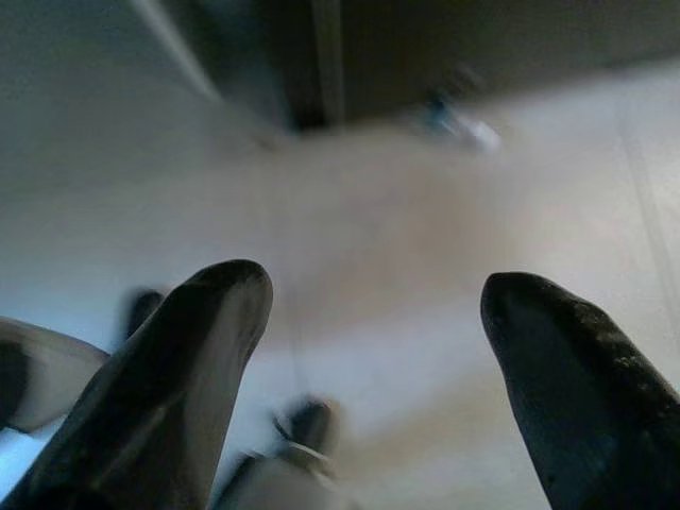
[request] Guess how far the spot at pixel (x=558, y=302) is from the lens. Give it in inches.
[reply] ~3.0 in.
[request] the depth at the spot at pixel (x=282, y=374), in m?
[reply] ~0.617 m.
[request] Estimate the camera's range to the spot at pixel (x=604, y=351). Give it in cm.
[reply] ~6.5 cm.
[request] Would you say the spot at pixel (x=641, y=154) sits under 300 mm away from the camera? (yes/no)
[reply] No.
